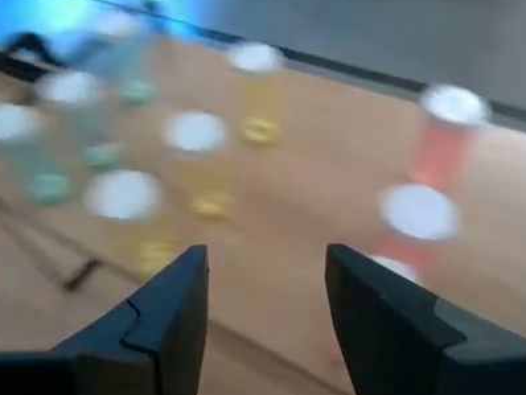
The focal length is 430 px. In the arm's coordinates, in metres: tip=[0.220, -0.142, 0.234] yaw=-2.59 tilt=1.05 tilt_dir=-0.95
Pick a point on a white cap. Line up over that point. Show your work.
White cap: at (419, 213)
Where the gripper would land: (285, 385)
Gap right in the image ≈ 0.057 m
Gap up in the image ≈ 0.043 m
Image right, in the arm's axes = (cos(yaw), sin(yaw)) = (cos(-2.59), sin(-2.59)) = (-0.852, -0.524)
Image up, in the arm's axes = (-sin(yaw), cos(yaw)) = (0.524, -0.852)
Move = gap right * image right + gap up * image up = 0.057 * (-0.852, -0.524) + 0.043 * (0.524, -0.852) = (-0.026, -0.067) m
Goal = tip + move = (0.220, -0.142) + (-0.026, -0.067) = (0.194, -0.209) m
Distance to move = sqrt((-0.026)^2 + (-0.067)^2) = 0.072 m
Lined up before the move (within 0.02 m)? 0.072 >= 0.02, so no
